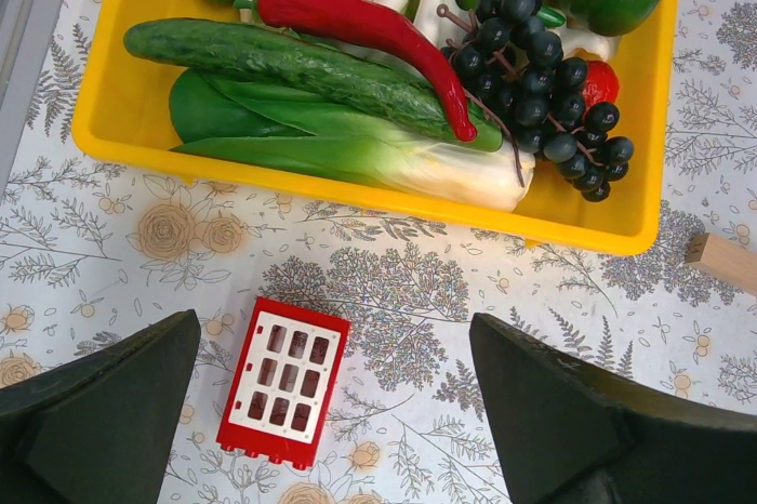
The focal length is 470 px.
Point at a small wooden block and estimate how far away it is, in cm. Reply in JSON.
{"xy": [739, 267], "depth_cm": 34.8}
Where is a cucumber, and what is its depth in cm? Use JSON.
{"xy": [311, 67], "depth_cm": 25.8}
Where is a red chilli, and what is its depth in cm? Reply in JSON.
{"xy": [377, 37], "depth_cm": 26.7}
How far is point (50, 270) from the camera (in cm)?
32.7
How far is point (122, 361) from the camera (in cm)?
9.9
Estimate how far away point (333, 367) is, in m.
0.301
